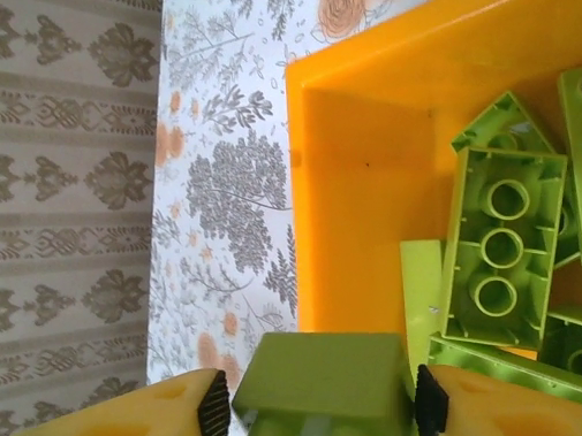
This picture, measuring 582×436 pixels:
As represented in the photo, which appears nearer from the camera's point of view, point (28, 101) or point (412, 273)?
point (412, 273)

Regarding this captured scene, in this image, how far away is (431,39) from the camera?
0.121m

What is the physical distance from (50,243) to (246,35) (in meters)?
0.331

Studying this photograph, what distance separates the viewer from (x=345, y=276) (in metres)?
0.162

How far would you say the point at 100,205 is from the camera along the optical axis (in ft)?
1.745

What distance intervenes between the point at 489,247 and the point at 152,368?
458 millimetres

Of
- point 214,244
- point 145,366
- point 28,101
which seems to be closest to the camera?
point 214,244

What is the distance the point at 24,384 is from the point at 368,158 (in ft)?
1.714

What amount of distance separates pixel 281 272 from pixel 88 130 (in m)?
0.323

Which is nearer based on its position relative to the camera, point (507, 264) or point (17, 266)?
point (507, 264)

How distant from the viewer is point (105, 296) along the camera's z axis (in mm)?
555

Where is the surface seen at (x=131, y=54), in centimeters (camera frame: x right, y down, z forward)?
(-18.0, -18.6, 51.9)

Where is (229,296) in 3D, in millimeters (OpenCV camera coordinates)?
(-49, 63, 369)

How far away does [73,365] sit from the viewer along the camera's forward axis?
0.547 metres

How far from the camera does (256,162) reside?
331mm

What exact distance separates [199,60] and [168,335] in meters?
0.276

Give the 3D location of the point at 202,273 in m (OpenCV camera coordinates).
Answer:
(-0.079, 0.049, 0.409)

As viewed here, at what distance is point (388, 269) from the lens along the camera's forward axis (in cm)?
17.7

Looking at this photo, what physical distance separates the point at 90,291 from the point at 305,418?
51.9 centimetres

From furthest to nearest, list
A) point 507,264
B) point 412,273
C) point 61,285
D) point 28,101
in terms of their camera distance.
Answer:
point 61,285 → point 28,101 → point 412,273 → point 507,264

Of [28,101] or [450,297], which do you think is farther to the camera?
[28,101]

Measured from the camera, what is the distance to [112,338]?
0.570 meters

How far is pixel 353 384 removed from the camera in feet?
0.283
